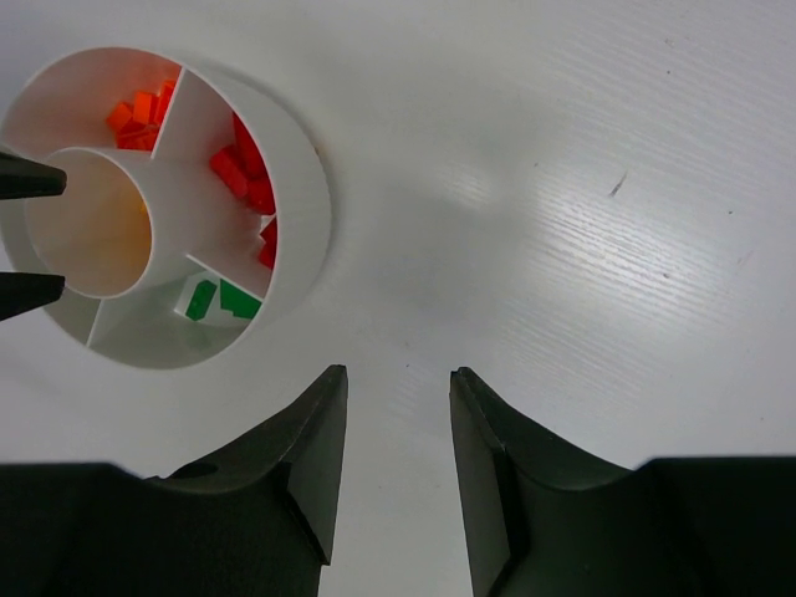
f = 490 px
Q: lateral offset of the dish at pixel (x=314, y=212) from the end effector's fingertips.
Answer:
Left 43 mm
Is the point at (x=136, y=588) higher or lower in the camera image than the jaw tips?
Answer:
Lower
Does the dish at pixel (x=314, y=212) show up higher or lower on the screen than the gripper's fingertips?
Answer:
Higher
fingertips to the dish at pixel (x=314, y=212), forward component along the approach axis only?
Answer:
117 mm
